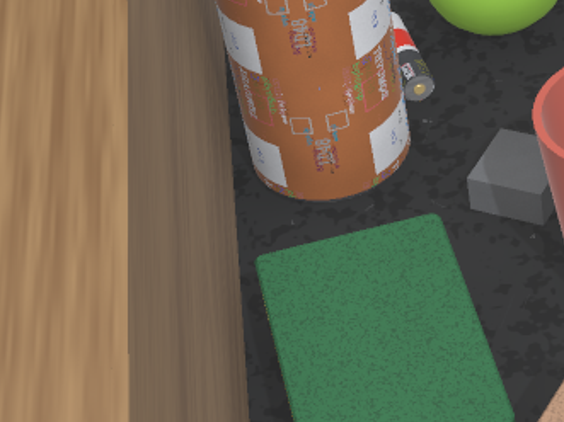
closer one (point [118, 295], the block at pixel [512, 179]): point [118, 295]
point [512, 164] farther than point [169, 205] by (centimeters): 18.7
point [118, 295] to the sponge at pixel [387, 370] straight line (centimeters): 21.4
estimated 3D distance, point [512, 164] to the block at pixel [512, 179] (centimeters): 0.9
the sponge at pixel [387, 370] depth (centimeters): 63.3
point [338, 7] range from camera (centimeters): 69.2
